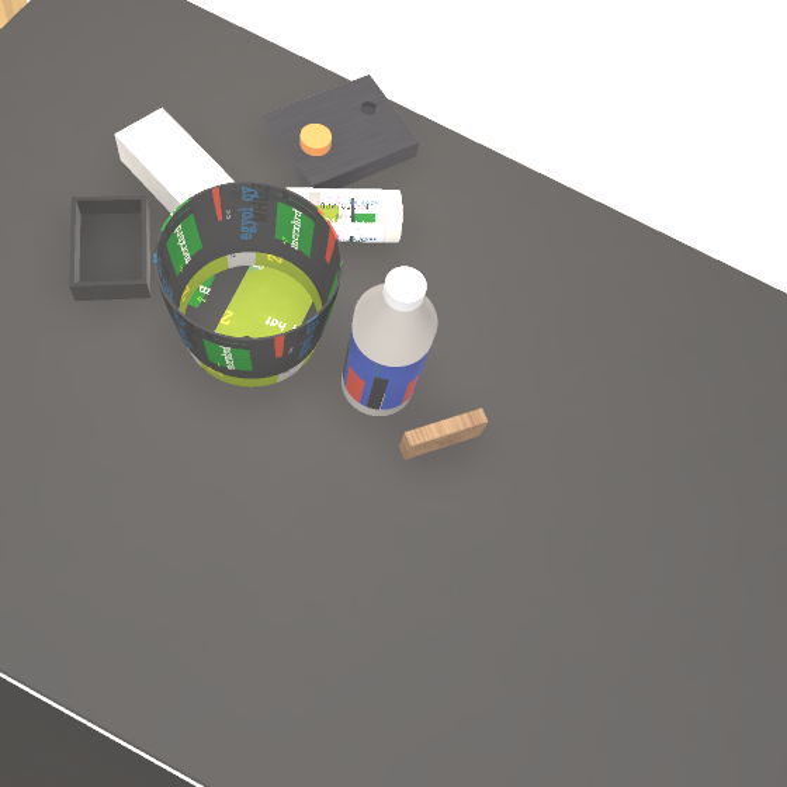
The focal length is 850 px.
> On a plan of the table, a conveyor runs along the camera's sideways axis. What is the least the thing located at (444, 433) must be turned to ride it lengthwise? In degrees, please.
About 21 degrees
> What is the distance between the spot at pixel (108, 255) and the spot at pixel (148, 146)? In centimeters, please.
About 11 cm
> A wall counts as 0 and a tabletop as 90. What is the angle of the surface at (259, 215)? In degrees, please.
About 6 degrees
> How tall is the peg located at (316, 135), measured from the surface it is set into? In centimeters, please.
About 1 cm
